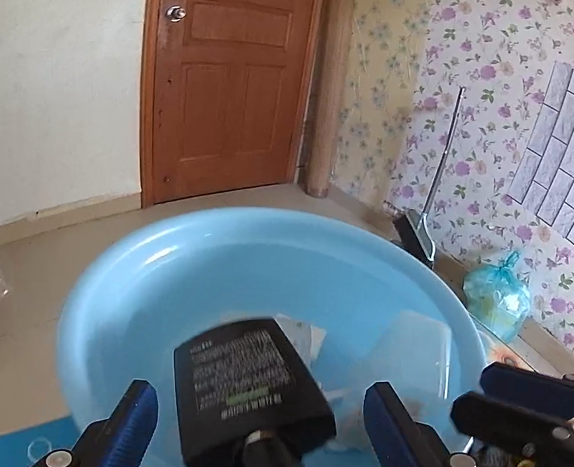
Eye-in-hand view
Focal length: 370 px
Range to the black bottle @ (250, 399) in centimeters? about 9.8 centimeters
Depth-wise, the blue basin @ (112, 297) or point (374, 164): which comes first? the blue basin @ (112, 297)
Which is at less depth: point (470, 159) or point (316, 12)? point (470, 159)
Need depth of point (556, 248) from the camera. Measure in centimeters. about 110.7 centimeters
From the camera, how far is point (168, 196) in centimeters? about 167.5 centimeters
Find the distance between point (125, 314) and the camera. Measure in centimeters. about 21.6 centimeters
